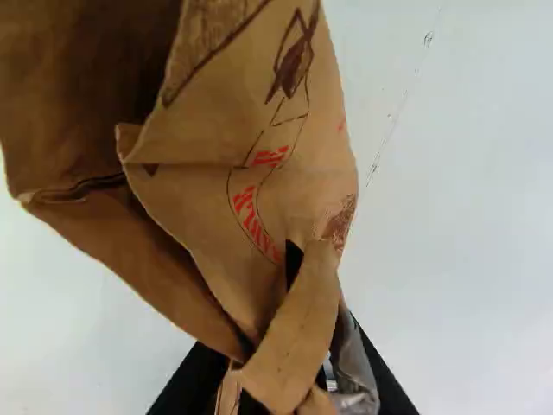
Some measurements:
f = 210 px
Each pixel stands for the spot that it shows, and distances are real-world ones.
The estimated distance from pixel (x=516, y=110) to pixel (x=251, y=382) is 30.8 inches.
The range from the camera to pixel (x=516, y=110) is 19.0 inches.
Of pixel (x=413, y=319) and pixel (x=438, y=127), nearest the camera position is pixel (x=438, y=127).
